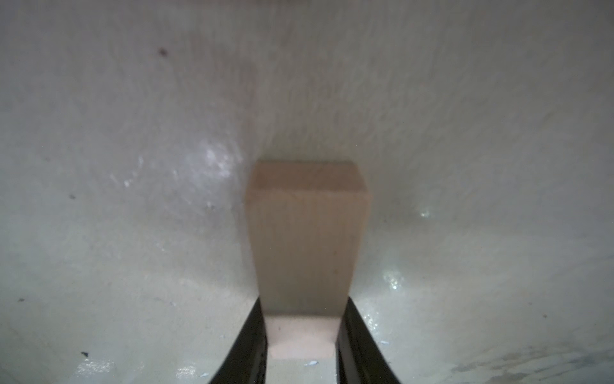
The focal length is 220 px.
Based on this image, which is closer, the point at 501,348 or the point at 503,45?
the point at 503,45

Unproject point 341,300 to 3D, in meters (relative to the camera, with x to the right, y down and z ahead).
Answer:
(0.013, 0.035, 0.073)

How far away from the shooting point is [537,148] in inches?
2.39

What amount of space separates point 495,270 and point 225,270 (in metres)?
0.113

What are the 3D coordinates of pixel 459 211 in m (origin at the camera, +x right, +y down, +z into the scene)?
(0.053, 0.007, 0.073)

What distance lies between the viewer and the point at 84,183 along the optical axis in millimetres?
64

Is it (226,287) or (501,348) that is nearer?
(226,287)

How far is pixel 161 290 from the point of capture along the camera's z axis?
0.094 metres

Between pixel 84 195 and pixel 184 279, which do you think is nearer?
pixel 84 195

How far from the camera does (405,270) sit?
0.297 feet

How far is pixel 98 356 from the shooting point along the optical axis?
0.129 metres

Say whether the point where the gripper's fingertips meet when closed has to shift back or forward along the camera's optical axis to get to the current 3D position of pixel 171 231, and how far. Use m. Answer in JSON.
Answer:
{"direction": "back", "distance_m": 0.020}

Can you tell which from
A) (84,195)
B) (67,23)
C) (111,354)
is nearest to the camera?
(67,23)

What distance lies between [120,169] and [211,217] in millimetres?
28

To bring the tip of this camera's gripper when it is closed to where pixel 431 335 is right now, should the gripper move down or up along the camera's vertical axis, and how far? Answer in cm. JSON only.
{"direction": "down", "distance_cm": 2.6}

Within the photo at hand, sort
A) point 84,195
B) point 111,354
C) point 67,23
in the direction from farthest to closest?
1. point 111,354
2. point 84,195
3. point 67,23

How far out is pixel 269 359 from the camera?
0.449 feet

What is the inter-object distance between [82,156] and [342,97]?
72 mm

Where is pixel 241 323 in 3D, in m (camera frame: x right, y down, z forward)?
(-0.032, 0.064, 0.111)

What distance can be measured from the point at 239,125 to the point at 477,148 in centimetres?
6.6

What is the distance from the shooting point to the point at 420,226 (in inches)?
3.01

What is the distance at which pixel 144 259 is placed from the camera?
0.083 m

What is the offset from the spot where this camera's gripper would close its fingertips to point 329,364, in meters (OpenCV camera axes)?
(0.016, 0.058, 0.048)

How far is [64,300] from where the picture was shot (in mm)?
97

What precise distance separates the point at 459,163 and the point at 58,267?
14.8cm

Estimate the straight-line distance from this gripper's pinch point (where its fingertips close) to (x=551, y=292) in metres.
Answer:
0.115

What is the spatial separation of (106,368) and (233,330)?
99 mm
